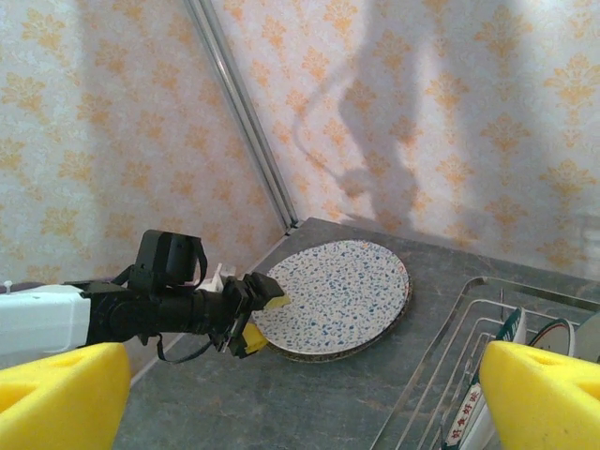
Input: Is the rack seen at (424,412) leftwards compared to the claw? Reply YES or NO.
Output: NO
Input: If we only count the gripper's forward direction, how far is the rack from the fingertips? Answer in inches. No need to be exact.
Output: 9 inches
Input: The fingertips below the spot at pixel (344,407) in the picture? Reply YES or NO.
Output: NO
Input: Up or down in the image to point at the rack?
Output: down
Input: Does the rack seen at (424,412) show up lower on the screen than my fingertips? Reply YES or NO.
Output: YES
